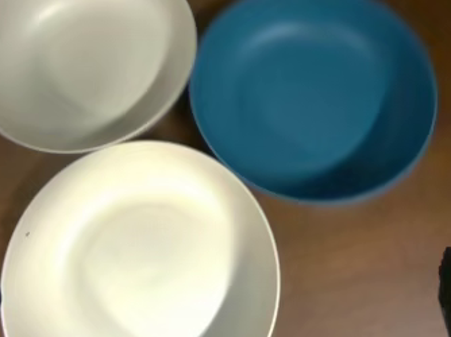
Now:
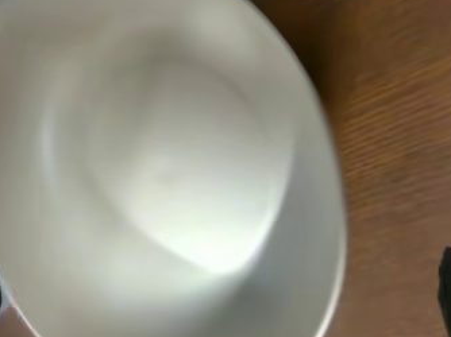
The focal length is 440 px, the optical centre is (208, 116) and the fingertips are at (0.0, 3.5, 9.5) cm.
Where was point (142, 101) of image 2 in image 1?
[143, 231]
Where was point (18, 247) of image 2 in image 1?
[21, 307]
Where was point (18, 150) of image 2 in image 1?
[48, 237]
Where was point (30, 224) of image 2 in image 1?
[33, 293]
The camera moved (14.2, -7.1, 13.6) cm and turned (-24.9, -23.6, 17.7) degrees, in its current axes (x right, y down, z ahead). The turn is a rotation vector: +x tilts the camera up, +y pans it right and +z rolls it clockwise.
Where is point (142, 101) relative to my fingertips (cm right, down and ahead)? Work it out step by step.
In image 1: (143, 231)
Lens distortion: small
With the camera's turn undone = (143, 231) rotated by (24.9, 23.6, -17.7) degrees = (336, 23)
Parallax in x = 336 - 142 = 194 px
Pixels from centre = 336 - 208 = 128 px
Depth = (focal length * move right - pixels from centre * move ahead) / parallax = (440 * 14.2 - 128 * 13.6) / 194 = (6248 - 1740.8) / 194 = 4507.2 / 194 = 23.2 cm
Right of the camera = (x - centre x) * depth / focal length = (142 - 208) * 23.2 / 440 = -3.5 cm
Down from the camera = (y - centre y) * depth / focal length = (101 - 116) * 23.2 / 440 = -0.8 cm
Offset = (right, down, depth) - fingertips = (-3.5, -0.8, 23.2) - (0.0, 3.5, 9.5) = (-3.5, -4.3, 13.7) cm
Is that point where the fingertips would close? no
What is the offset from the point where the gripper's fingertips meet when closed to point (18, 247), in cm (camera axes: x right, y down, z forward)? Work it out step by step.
In image 1: (21, 307)
Lens distortion: small
With the camera's turn undone = (21, 307) rotated by (24.9, 23.6, -17.7) degrees = (249, 114)
Parallax in x = 249 - 18 = 231 px
Pixels from centre = 249 - 208 = 41 px
Depth = (focal length * move right - pixels from centre * move ahead) / parallax = (440 * 14.2 - 41 * 13.6) / 231 = (6248 - 557.6) / 231 = 5690.4 / 231 = 24.6 cm
Right of the camera = (x - centre x) * depth / focal length = (18 - 208) * 24.6 / 440 = -10.6 cm
Down from the camera = (y - centre y) * depth / focal length = (247 - 116) * 24.6 / 440 = 7.3 cm
Offset = (right, down, depth) - fingertips = (-10.6, 7.3, 24.6) - (0.0, 3.5, 9.5) = (-10.6, 3.8, 15.1) cm
Is that point where the fingertips would close? no
